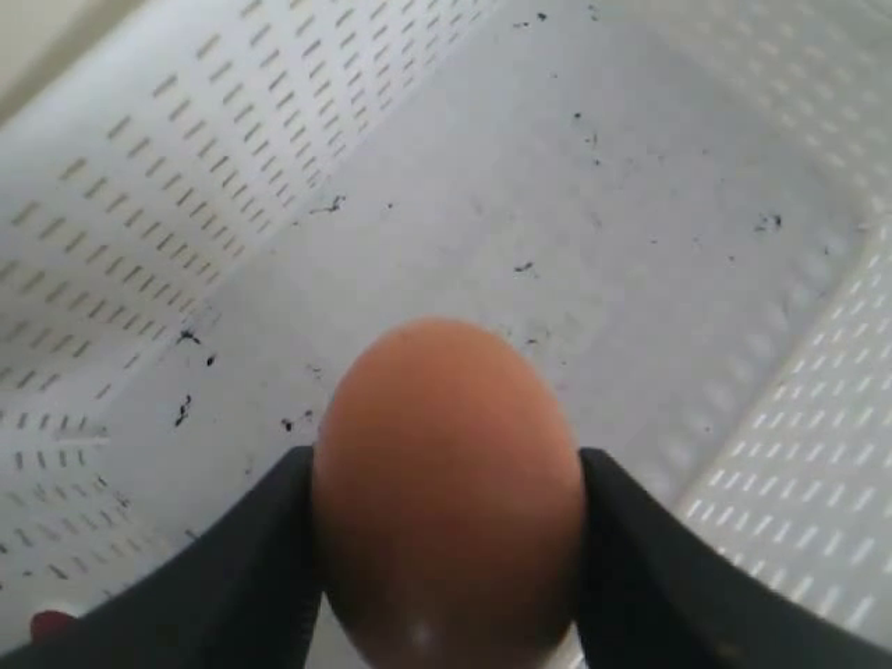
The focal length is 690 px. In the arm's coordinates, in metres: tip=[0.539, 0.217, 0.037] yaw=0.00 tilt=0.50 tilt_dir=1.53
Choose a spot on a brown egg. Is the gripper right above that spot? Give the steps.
Brown egg: pixel (446, 488)
Going straight down, the gripper lands at: (451, 500)
Error right in the picture: about -0.002 m
Error up in the picture: about 0.005 m
Picture right, in the arm's axes = (cos(yaw), sin(yaw)) = (cos(0.00), sin(0.00)) = (1.000, 0.000)
Picture up, in the arm's axes = (-sin(yaw), cos(yaw)) = (0.000, 1.000)
Move = error right * picture right + error up * picture up = -0.002 * (1.000, 0.000) + 0.005 * (0.000, 1.000) = (-0.002, 0.005) m
Goal = tip + move = (0.539, 0.217) + (-0.002, 0.005) = (0.537, 0.222) m
Length of the move = sqrt((-0.002)^2 + 0.005^2) = 0.005 m
Lined up (within 0.02 m)? 0.005 < 0.02, so yes
